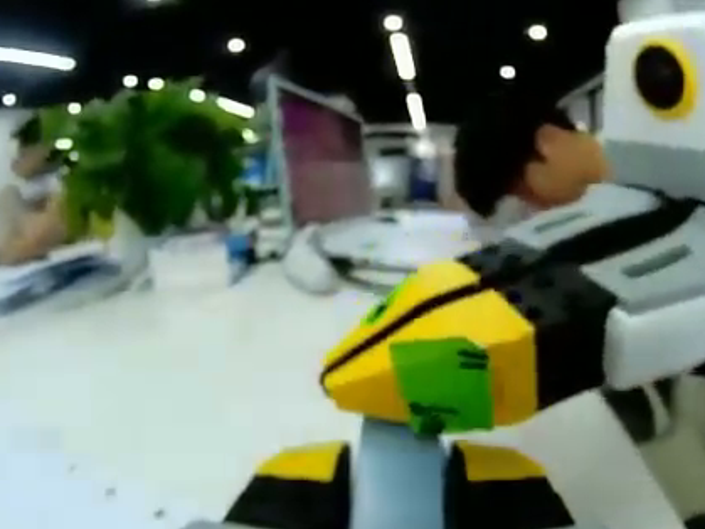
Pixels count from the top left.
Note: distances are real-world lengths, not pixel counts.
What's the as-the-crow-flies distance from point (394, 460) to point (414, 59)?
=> approx. 525.6 cm
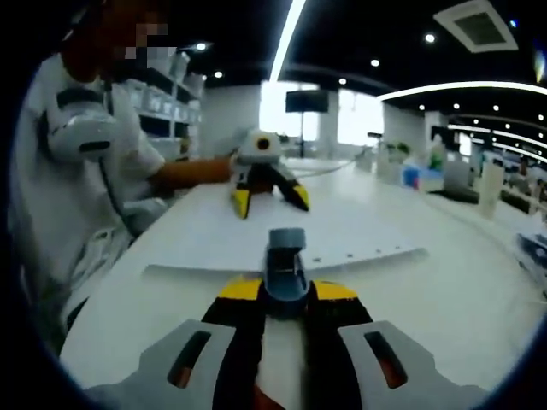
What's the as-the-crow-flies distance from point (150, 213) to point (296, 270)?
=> approx. 57.8 cm
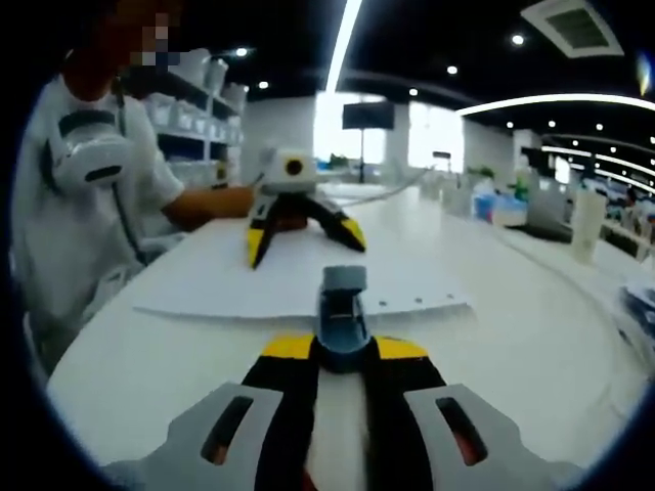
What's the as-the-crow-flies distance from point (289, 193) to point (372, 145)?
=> approx. 446.9 cm
